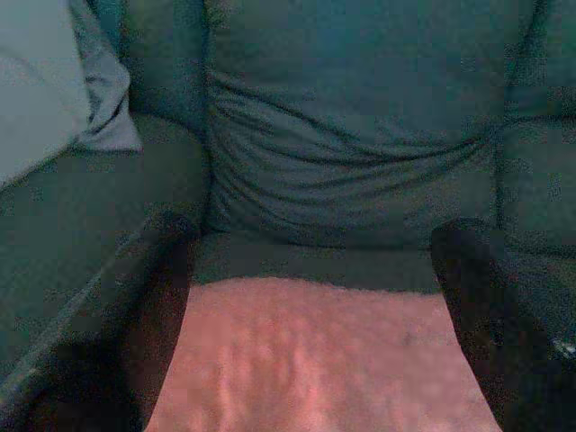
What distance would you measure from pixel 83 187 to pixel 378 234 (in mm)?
405

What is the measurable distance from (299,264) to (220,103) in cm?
27.7

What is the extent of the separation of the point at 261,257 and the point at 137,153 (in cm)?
21.8

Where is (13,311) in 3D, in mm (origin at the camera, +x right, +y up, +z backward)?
(-192, -66, -248)

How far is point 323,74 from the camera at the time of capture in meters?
0.51

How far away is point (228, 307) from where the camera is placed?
29.6 centimetres

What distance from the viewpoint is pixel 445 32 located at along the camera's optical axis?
50.5 cm

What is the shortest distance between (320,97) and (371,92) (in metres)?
0.07

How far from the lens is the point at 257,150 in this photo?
21.47 inches

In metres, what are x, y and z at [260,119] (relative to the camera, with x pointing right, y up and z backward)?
(-0.045, 0.146, -0.538)

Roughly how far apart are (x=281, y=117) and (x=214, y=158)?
13.1cm

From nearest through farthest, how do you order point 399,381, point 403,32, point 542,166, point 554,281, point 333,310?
point 554,281
point 399,381
point 333,310
point 403,32
point 542,166

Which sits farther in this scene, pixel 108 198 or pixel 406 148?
pixel 406 148

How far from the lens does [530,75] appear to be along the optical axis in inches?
22.68

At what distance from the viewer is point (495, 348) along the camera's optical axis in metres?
0.07

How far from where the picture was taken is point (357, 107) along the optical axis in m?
0.53

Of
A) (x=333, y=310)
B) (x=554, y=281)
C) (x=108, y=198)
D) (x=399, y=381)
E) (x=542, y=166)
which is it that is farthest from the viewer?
(x=542, y=166)

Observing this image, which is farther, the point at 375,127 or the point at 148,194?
the point at 375,127

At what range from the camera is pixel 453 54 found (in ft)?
1.70

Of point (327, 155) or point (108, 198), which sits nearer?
point (108, 198)

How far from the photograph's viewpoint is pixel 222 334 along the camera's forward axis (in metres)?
0.27

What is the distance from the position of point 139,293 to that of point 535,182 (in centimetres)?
69.2

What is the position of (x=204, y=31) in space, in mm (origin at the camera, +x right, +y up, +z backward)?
(-134, 289, -558)
